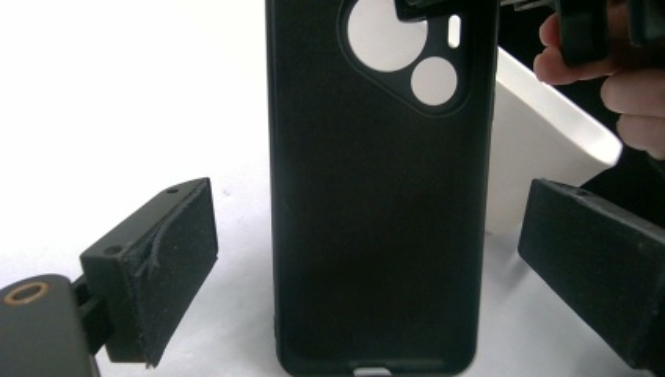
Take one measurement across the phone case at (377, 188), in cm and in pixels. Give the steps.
Real size ≈ 7.6 cm
Opposite edges: (272, 188), (486, 188)
Apparent size = 486 - 272 = 214 px
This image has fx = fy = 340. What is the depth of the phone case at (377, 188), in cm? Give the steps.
Depth = focal length * real size / apparent size = 340 * 7.6 / 214 = 12.1 cm
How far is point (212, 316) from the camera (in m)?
0.147
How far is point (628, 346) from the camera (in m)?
0.067
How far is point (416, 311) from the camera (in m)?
0.127
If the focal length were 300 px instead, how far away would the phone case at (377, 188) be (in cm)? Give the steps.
Depth = focal length * real size / apparent size = 300 * 7.6 / 214 = 10.7 cm
